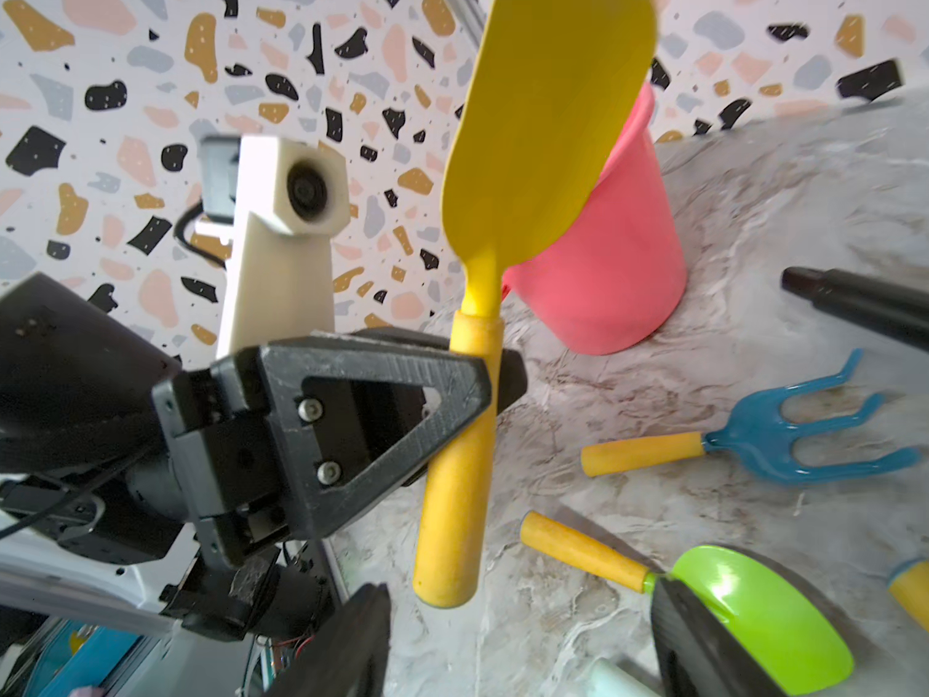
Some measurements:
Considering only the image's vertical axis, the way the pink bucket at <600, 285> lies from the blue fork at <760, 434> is up.
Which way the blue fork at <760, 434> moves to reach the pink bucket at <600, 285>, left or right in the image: left.
